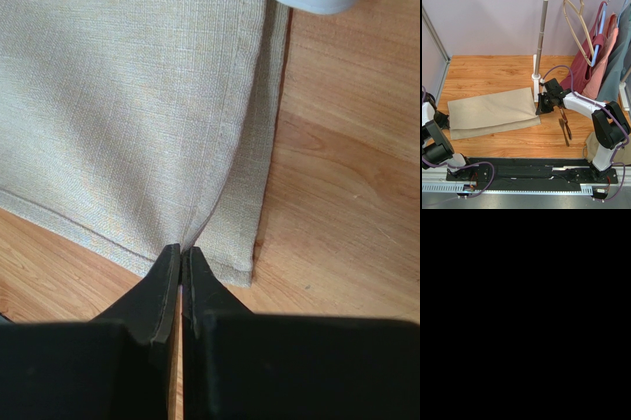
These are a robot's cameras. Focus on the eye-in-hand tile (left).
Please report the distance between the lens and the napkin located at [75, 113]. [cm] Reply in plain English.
The depth of the napkin located at [75, 113] is 19.9 centimetres.

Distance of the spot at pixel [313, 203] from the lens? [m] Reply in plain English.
The z-distance from the camera to the spot at pixel [313, 203] is 0.170 metres.

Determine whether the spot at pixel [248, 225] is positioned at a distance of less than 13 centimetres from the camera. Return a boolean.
false

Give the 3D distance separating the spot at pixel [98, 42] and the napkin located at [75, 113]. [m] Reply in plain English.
The estimated distance from the napkin located at [75, 113] to the spot at pixel [98, 42] is 0.040 metres.

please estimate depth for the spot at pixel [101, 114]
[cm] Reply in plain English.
The camera is separated from the spot at pixel [101, 114] by 19.2 centimetres.

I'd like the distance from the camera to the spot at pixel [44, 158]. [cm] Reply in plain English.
Along the camera's viewing axis, the spot at pixel [44, 158] is 22.4 centimetres out.

